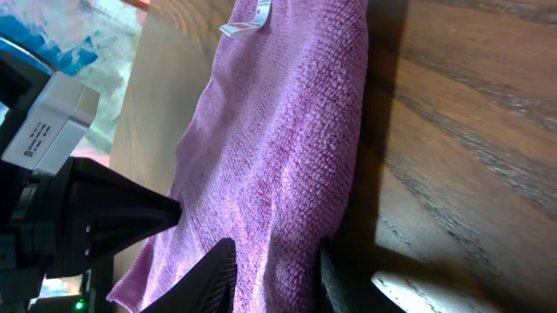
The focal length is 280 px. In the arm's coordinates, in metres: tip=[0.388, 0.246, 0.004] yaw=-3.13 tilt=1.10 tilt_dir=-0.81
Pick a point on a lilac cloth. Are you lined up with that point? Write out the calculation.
Lilac cloth: pixel (265, 150)
Where the gripper would land if it went straight down: (275, 258)
Error right in the picture ≈ -0.016 m
Error up in the picture ≈ 0.042 m
Picture right, in the arm's axes = (cos(yaw), sin(yaw)) = (cos(-3.13), sin(-3.13)) = (-1.000, -0.012)
Picture up, in the arm's axes = (-sin(yaw), cos(yaw)) = (0.012, -1.000)
Move = error right × picture right + error up × picture up = -0.016 × (-1.000, -0.012) + 0.042 × (0.012, -1.000) = (0.017, -0.042) m
Goal = tip + move = (0.388, 0.246) + (0.017, -0.042) = (0.405, 0.204) m
Length of the move = √(0.017² + (-0.042)²) = 0.045 m
Lined up (within 0.02 m)? 0.045 ≥ 0.02, so no
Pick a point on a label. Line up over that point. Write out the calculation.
Label: pixel (237, 29)
Where the gripper would land if it went straight down: (275, 258)
Error right in the picture ≈ -0.051 m
Error up in the picture ≈ 0.130 m
Picture right, in the arm's axes = (cos(yaw), sin(yaw)) = (cos(-3.13), sin(-3.13)) = (-1.000, -0.012)
Picture up, in the arm's axes = (-sin(yaw), cos(yaw)) = (0.012, -1.000)
Move = error right × picture right + error up × picture up = -0.051 × (-1.000, -0.012) + 0.130 × (0.012, -1.000) = (0.053, -0.129) m
Goal = tip + move = (0.388, 0.246) + (0.053, -0.129) = (0.441, 0.117) m
Length of the move = √(0.053² + (-0.129)²) = 0.139 m
Lined up before moving (within 0.02 m)? 0.139 ≥ 0.02, so no
